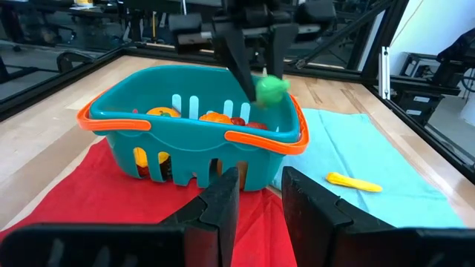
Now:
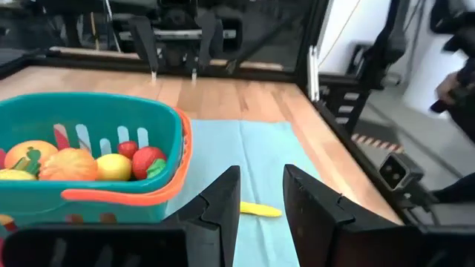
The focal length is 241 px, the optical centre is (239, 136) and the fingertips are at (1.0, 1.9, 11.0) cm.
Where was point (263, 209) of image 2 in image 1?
[362, 184]
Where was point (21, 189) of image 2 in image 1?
[190, 127]
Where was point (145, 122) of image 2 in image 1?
[248, 98]
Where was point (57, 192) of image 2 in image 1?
[221, 132]
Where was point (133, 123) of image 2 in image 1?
[239, 98]
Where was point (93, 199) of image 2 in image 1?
[246, 142]
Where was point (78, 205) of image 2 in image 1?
[229, 148]
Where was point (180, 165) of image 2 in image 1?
[302, 129]
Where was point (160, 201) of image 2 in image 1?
[292, 153]
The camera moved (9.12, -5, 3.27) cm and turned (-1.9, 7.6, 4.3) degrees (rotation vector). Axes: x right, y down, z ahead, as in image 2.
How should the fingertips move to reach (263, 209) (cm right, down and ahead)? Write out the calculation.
In image 1: (362, 184)
Lens distortion: small
With the camera's turn undone = (362, 184) rotated by (1.9, -7.6, -4.3) degrees = (326, 166)
Shift in x = 326 − 263 = 63 px
Pixels from centre = 326 − 239 = 87 px
Depth = (focal length × move right − pixels from centre × move ahead) / shift = (241 × 9.12 − 87 × 3.27) / 63 = (2197.92 − 284.49) / 63 = 1913.43 / 63 = 30.4 cm
Right of the camera = (x − centre x) × depth / focal length = (263 − 239) × 30.4 / 241 = 3.0 cm
Down from the camera = (y − centre y) × depth / focal length = (209 − 136) × 30.4 / 241 = 9.2 cm
From the fingertips = (right, down, depth) − fingertips = (3.0, 9.2, 30.4) − (1.0, 1.9, 11.0) = (2.0, 7.3, 19.4) cm
Is that point where the fingertips would close? no
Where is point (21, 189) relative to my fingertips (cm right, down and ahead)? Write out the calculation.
In image 1: (190, 127)
Lens distortion: small
With the camera's turn undone = (190, 127) rotated by (1.9, -7.6, -4.3) degrees = (155, 124)
Shift in x = 155 − 21 = 134 px
Pixels from centre = 155 − 239 = -84 px
Depth = (focal length × move right − pixels from centre × move ahead) / shift = (241 × 9.12 − (-84) × 3.27) / 134 = (2197.92 − (-274.68)) / 134 = 2472.6 / 134 = 18.5 cm
Right of the camera ≈ -16.9 cm
Down from the camera ≈ 4.1 cm
From the fingertips = (right, down, depth) − fingertips = (-16.9, 4.1, 18.5) − (1.0, 1.9, 11.0) = (-17.9, 2.2, 7.5) cm
Is that point where the fingertips would close? no
